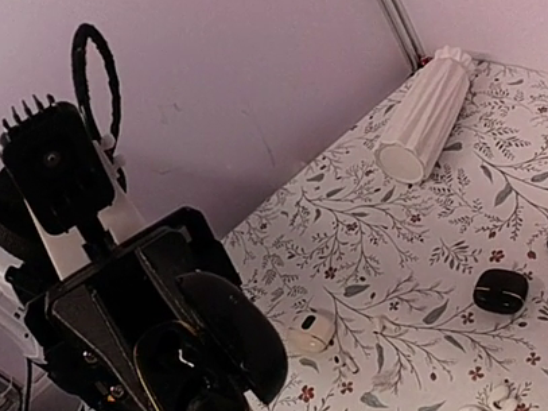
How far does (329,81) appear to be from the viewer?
823 millimetres

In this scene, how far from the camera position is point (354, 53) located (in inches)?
32.50

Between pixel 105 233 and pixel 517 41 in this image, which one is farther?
pixel 517 41

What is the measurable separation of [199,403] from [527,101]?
64.9cm

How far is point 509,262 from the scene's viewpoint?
1.426 ft

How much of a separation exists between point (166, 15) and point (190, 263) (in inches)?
23.10

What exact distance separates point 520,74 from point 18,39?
770mm

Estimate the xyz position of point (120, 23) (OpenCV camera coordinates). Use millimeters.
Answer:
(-232, -275, 633)

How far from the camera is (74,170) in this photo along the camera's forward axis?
171 millimetres

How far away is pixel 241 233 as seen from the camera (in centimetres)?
73.9

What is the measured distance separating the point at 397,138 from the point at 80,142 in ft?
1.50

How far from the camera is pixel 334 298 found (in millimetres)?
535

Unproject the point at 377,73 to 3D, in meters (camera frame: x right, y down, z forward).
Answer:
(0.203, -0.259, 0.862)

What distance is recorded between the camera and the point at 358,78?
33.38 inches

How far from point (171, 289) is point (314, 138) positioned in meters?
0.71

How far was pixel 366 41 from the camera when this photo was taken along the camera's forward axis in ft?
2.72

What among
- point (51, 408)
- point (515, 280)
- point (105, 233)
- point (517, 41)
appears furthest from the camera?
point (51, 408)

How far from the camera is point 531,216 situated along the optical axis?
458mm

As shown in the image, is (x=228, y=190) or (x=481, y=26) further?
(x=228, y=190)

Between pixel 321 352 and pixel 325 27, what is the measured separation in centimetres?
56.4

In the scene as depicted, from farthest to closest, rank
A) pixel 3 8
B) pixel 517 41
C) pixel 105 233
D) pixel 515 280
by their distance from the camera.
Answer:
pixel 517 41 > pixel 3 8 > pixel 515 280 > pixel 105 233

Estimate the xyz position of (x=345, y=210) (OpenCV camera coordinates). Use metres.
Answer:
(0.100, 0.007, 0.639)

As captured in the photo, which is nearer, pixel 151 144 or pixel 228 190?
pixel 151 144
